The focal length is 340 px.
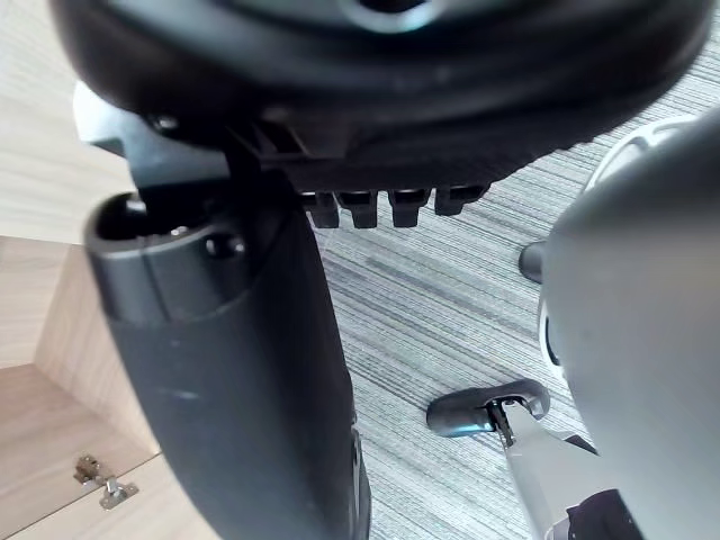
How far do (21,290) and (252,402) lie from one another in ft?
2.75

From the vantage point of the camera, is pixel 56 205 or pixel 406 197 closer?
pixel 406 197

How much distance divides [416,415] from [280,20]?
1.991ft

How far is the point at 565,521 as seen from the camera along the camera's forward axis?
0.28 metres

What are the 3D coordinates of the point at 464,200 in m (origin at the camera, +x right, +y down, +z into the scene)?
(0.031, -0.023, 0.107)

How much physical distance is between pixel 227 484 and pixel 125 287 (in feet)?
0.13

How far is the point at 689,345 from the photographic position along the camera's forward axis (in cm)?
7.5

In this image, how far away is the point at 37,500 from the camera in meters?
0.46

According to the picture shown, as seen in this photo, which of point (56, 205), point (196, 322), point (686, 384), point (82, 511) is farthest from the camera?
point (82, 511)

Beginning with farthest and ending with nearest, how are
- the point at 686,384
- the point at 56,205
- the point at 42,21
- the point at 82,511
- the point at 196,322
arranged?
1. the point at 82,511
2. the point at 56,205
3. the point at 42,21
4. the point at 686,384
5. the point at 196,322

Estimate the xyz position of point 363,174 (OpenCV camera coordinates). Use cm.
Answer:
(-0.1, -2.0, 7.0)

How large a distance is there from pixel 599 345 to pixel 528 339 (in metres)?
0.48

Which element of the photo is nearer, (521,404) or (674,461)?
(674,461)

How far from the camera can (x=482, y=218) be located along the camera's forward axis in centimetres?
55.8

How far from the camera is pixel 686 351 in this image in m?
0.08

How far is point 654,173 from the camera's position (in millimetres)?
86

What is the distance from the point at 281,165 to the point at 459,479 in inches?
24.85

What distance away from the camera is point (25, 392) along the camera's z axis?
58.5 centimetres

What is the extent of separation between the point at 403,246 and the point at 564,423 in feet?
1.22

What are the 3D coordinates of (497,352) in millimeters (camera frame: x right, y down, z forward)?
(211, 127, 546)

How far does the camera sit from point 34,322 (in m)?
0.65

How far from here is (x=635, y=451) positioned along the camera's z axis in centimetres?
9.4

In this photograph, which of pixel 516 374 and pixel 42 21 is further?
pixel 516 374
